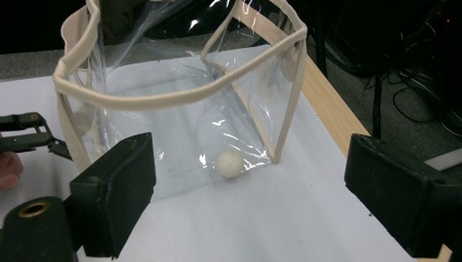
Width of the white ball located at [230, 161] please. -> ~0.041 m.
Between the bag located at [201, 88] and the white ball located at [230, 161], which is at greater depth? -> The white ball.
